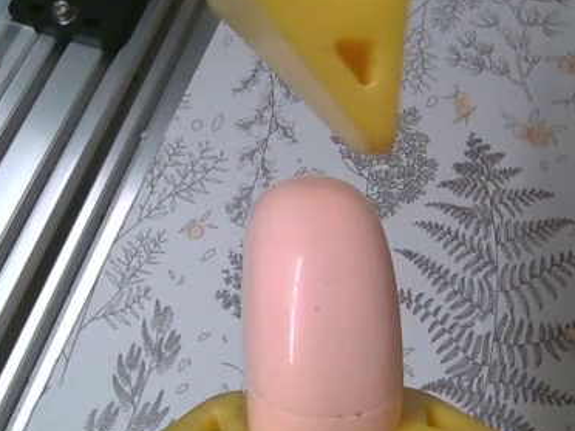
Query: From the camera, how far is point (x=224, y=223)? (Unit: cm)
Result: approximately 30.7 cm
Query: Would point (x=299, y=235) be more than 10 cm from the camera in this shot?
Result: no
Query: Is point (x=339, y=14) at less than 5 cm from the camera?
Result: no
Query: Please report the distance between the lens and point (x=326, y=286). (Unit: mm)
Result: approximately 73 mm
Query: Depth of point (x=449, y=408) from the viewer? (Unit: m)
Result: approximately 0.083 m
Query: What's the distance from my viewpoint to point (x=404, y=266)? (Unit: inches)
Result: approximately 11.7 in
